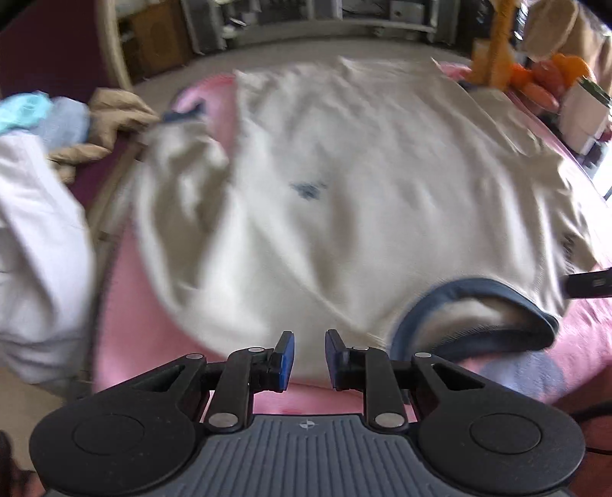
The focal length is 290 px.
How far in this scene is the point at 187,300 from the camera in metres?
0.194

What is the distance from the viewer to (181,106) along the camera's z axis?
37.0 centimetres

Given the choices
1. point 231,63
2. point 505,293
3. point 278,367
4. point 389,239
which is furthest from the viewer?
point 231,63

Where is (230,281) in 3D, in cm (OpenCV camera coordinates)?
(-5.7, 0.8, 20.3)

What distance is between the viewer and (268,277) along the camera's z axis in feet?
0.667

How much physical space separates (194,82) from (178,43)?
58.1 centimetres

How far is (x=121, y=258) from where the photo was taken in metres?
0.220

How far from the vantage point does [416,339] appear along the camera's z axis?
0.548 feet

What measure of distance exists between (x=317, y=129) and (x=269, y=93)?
13.1 cm

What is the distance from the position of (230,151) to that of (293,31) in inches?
86.74

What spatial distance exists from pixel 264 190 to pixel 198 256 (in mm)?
85

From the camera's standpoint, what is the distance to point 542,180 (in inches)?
9.60

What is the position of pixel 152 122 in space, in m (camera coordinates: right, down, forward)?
(-0.247, -0.235, 0.358)

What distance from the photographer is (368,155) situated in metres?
0.264

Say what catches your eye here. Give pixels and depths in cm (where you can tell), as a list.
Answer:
- cream T-shirt (344, 183): 24.5 cm
- white box (581, 114)
- white garment (38, 244)
- navy collar (474, 317): 17.0 cm
- pink sheet (145, 325): 18.6 cm
- orange soft toy (536, 72)

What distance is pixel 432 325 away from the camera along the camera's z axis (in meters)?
0.172

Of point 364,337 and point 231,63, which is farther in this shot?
point 231,63

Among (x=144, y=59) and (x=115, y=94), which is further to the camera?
(x=144, y=59)
